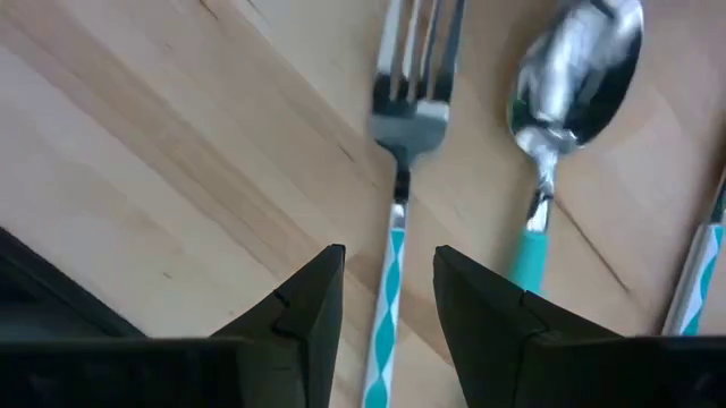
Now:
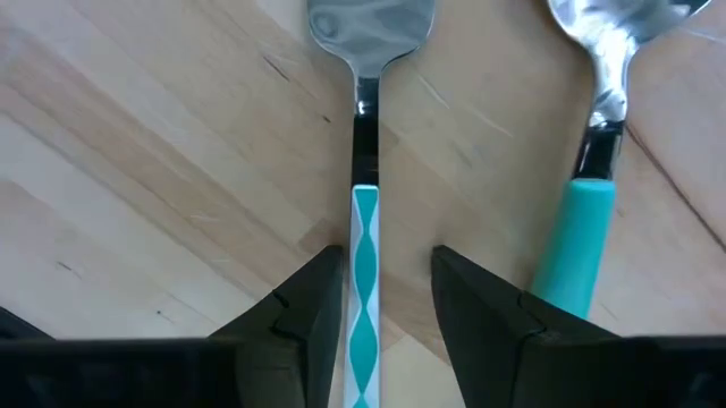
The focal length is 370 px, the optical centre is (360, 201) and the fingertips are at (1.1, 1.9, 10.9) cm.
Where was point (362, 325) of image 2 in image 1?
[386, 322]
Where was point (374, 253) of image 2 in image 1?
[399, 272]
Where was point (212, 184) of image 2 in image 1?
[289, 220]
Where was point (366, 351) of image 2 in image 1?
[387, 342]
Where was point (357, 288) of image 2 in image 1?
[386, 296]
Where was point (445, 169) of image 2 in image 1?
[448, 222]
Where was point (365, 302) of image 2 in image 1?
[390, 306]
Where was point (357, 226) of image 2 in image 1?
[390, 253]
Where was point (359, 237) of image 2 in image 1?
[390, 261]
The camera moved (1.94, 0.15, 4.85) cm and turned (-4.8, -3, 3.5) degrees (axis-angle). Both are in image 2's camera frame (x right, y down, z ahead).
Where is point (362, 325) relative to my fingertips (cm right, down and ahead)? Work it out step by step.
In image 1: (386, 322)
Lens distortion: small
With the camera's turn undone = (386, 322) rotated by (4.8, 3, -3.5) degrees = (411, 287)
Parallax in x = 411 - 362 = 49 px
Pixels from centre = 411 - 360 = 51 px
Depth = (focal length * move right - pixels from centre * move ahead) / parallax = (370 * 1.94 - 51 * 4.85) / 49 = (717.8 - 247.35) / 49 = 470.45 / 49 = 9.6 cm
Right of the camera = (x - centre x) * depth / focal length = (362 - 360) * 9.6 / 370 = 0.1 cm
Down from the camera = (y - centre y) * depth / focal length = (325 - 201) * 9.6 / 370 = 3.2 cm
Offset = (right, down, depth) - fingertips = (0.1, 3.2, 9.6) - (1.1, 1.9, 10.9) = (-1.0, 1.3, -1.3) cm
Would the fingertips close on that exact spot? yes
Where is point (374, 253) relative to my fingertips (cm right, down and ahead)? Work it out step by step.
In image 1: (399, 272)
Lens distortion: small
With the camera's turn undone = (399, 272) rotated by (4.8, 3, -3.5) degrees = (421, 238)
Parallax in x = 421 - 374 = 47 px
Pixels from centre = 421 - 360 = 61 px
Depth = (focal length * move right - pixels from centre * move ahead) / parallax = (370 * 1.94 - 61 * 4.85) / 47 = (717.8 - 295.85) / 47 = 421.95 / 47 = 9.0 cm
Right of the camera = (x - centre x) * depth / focal length = (374 - 360) * 9.0 / 370 = 0.3 cm
Down from the camera = (y - centre y) * depth / focal length = (253 - 201) * 9.0 / 370 = 1.3 cm
Offset = (right, down, depth) - fingertips = (0.3, 1.3, 9.0) - (1.1, 1.9, 10.9) = (-0.8, -0.6, -1.9) cm
Would the fingertips close on that exact spot? maybe
